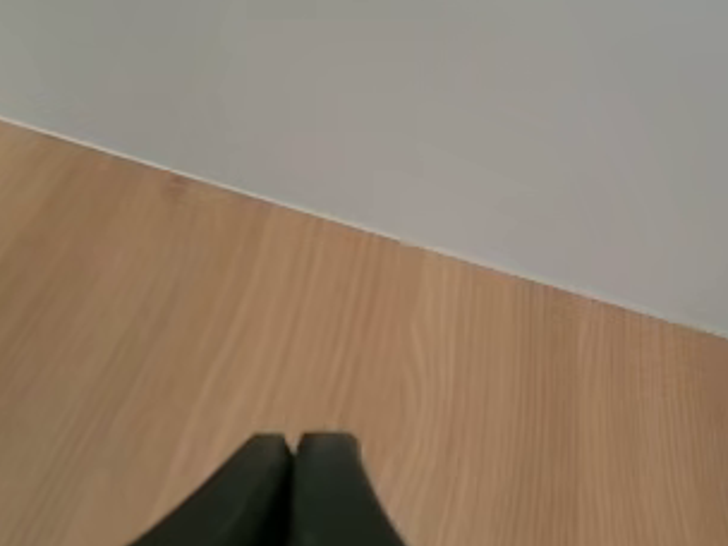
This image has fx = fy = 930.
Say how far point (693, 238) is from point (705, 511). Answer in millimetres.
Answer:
131 mm
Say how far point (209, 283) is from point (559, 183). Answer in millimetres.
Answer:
172 mm
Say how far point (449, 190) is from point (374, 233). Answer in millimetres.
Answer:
48 mm
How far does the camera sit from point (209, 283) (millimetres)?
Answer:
428 mm
